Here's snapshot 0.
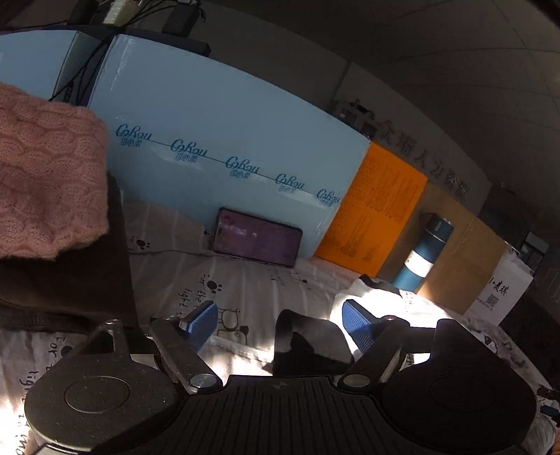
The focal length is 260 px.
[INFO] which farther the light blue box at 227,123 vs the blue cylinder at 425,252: the blue cylinder
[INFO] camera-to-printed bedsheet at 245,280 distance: 13.7 in
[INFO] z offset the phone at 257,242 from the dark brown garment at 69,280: 10.9 in
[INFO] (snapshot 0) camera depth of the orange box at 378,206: 21.7 in
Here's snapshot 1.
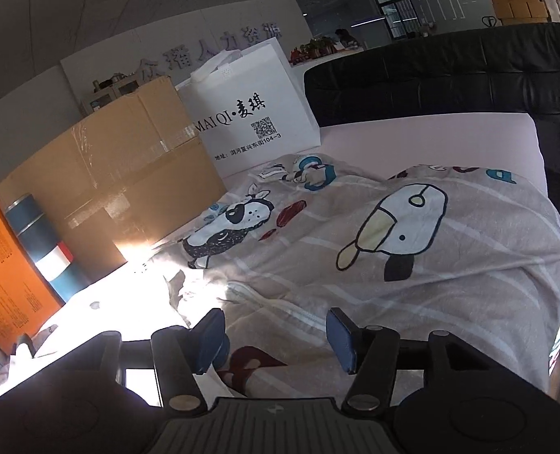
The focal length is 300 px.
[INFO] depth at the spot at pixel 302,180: 16.1 in
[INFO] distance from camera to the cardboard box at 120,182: 19.5 in
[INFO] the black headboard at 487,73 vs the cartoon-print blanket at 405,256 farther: the black headboard
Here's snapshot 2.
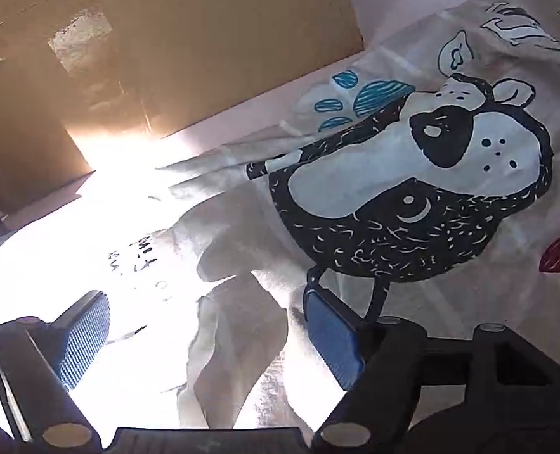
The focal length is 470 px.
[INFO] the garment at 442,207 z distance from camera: 7.8 in
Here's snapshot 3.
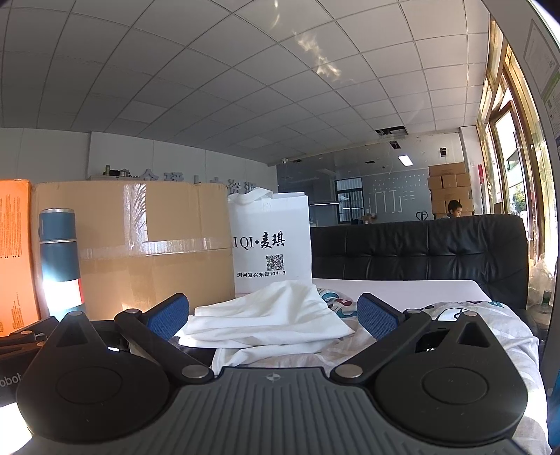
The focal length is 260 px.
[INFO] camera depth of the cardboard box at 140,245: 17.1 in
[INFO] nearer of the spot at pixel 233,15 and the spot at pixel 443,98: the spot at pixel 233,15
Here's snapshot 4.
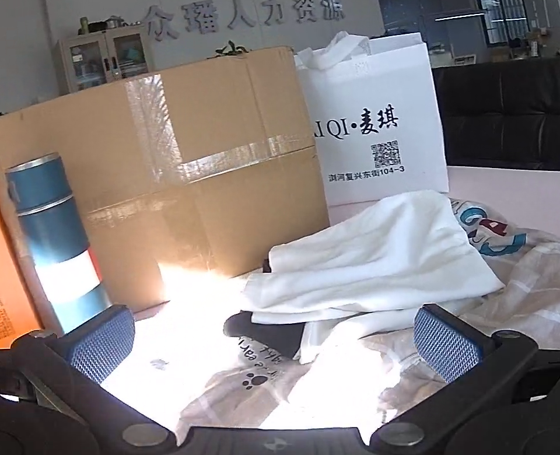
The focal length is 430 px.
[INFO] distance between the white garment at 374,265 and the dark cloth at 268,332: 4.9 in
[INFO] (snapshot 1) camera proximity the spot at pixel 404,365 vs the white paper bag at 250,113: the spot at pixel 404,365
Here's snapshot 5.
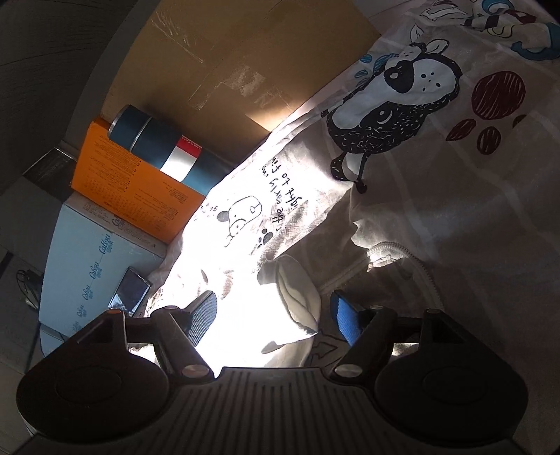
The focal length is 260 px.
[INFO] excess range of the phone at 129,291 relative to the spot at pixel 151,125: 8.7 in
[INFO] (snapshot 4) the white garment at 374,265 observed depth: 16.6 in
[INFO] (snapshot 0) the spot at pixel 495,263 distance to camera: 24.2 in
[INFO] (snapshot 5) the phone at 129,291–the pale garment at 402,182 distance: 23.8 in
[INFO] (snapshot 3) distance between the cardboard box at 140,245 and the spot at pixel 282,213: 13.5 in
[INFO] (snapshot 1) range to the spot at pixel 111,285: 15.3 in
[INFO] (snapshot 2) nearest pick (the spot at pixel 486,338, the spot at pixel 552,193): the spot at pixel 486,338
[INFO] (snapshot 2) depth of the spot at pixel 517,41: 9.2 in
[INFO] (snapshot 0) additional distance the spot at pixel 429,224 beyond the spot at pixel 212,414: 18.9 in
